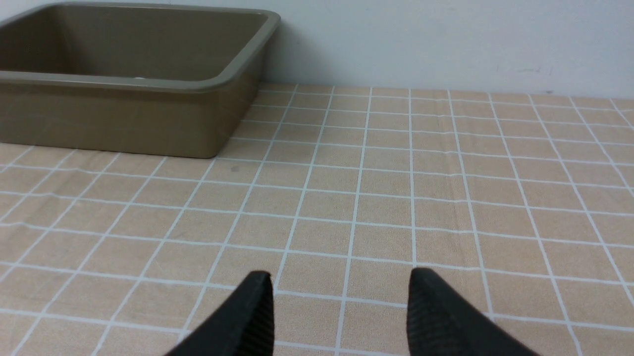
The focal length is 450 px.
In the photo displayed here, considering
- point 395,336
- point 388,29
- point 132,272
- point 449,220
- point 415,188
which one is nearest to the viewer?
point 395,336

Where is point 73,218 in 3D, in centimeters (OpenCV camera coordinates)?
(-20.6, 2.7, 36.8)

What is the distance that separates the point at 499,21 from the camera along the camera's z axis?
51.6 cm

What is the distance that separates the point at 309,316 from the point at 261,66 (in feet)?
1.15

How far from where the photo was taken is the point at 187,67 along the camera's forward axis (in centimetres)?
56.9

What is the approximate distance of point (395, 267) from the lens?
1.071 feet

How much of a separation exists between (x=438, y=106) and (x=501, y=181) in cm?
15.4

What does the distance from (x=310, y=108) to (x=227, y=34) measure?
0.446 feet

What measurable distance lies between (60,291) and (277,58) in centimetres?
37.7

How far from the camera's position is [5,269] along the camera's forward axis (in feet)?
1.06

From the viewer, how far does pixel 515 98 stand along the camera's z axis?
552 mm

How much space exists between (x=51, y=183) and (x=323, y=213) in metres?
0.25

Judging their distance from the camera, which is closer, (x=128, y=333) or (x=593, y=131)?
(x=128, y=333)

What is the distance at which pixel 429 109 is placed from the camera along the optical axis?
1.738 feet

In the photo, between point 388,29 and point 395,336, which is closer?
point 395,336

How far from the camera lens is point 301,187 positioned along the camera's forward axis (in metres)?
0.40

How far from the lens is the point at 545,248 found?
1.124 feet

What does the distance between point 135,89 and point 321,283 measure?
0.708 ft

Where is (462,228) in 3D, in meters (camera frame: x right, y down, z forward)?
(0.109, 0.034, 0.360)

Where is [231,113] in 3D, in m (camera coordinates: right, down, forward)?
(-0.095, -0.072, 0.447)

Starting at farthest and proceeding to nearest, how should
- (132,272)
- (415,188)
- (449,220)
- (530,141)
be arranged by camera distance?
(530,141)
(415,188)
(449,220)
(132,272)

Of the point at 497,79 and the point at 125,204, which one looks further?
the point at 497,79

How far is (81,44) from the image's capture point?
57.3 centimetres
